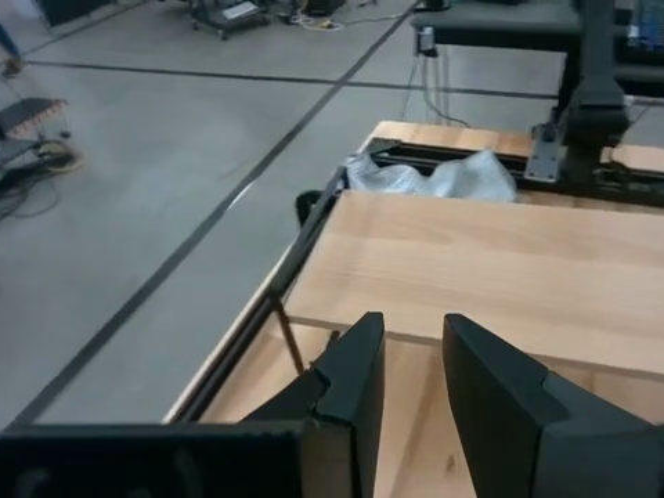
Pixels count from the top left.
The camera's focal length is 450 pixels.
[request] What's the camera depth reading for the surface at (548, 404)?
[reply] 5.9 centimetres.
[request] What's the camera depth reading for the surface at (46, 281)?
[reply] 215.3 centimetres.
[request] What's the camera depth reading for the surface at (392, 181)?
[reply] 74.6 centimetres.
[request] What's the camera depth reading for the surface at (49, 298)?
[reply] 206.8 centimetres.
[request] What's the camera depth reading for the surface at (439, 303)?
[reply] 39.4 centimetres.
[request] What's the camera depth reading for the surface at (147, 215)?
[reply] 242.5 centimetres.
